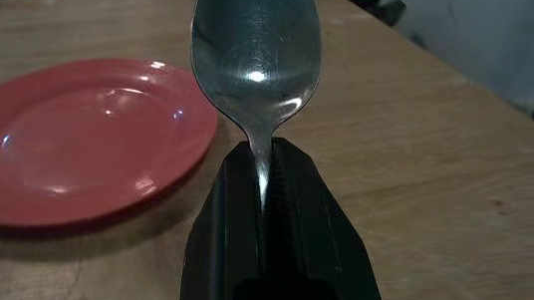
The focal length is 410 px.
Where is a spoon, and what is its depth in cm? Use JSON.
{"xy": [255, 26], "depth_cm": 12.3}
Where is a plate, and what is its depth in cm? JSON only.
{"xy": [66, 140], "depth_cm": 31.4}
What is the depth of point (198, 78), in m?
0.124
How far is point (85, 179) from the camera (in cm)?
27.3
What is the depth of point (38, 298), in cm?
19.8
